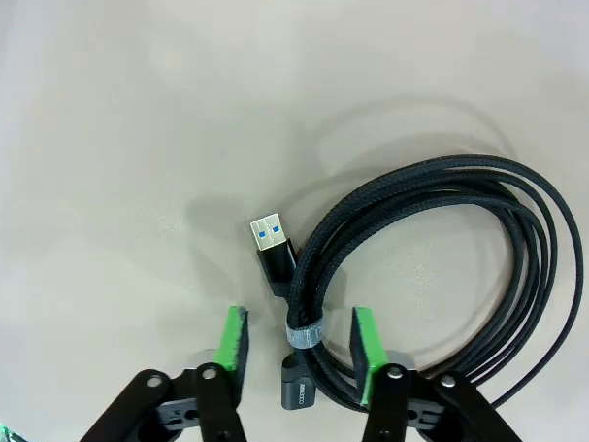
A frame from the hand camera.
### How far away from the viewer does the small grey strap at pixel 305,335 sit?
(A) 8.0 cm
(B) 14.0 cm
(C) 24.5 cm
B

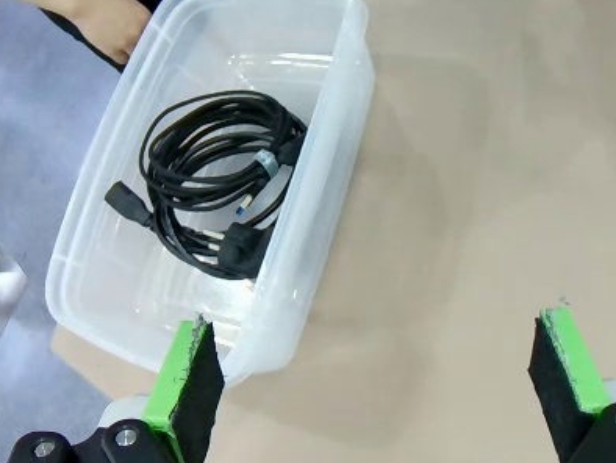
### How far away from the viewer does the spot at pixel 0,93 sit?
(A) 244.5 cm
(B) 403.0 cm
A

